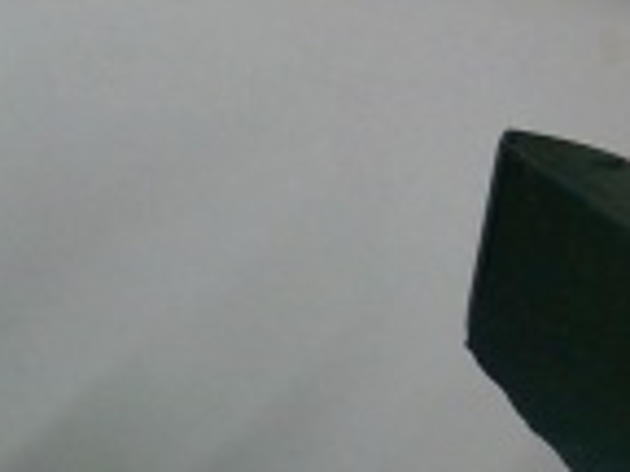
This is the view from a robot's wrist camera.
Operator: How distant is point (115, 198) from point (98, 413) (inches)? Number only.
Robot: 1.5
Operator: Of the two, point (264, 54) and point (264, 364), which one is farther back?
Robot: point (264, 54)
Operator: How far into the scene is point (304, 382), counting from the camera (inches)? Number only.
Robot: 5.9
